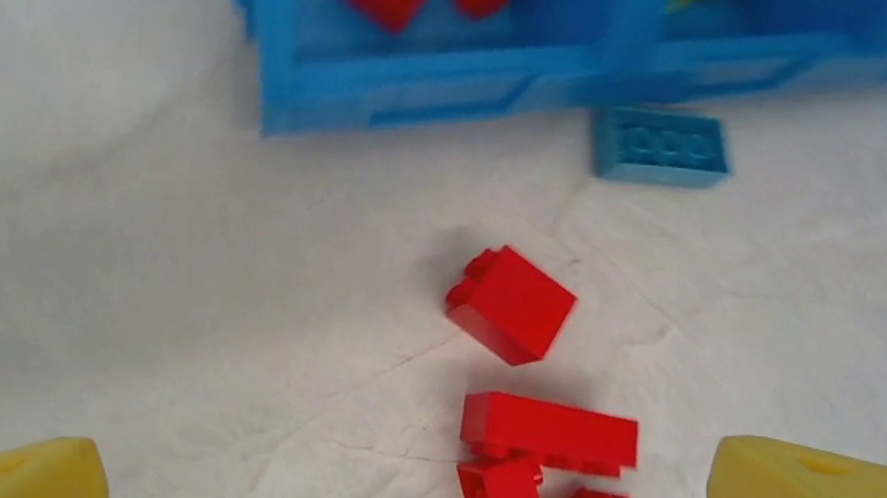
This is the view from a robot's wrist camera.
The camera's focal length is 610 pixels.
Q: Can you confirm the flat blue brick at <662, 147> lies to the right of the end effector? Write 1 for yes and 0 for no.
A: 1
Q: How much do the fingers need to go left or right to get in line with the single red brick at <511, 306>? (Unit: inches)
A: Right by 1.7 in
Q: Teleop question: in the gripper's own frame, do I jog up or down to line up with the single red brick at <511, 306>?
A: Down
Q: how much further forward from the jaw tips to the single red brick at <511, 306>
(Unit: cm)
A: 14.0 cm
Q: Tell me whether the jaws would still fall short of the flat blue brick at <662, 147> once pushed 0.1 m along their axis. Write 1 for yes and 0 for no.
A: 1
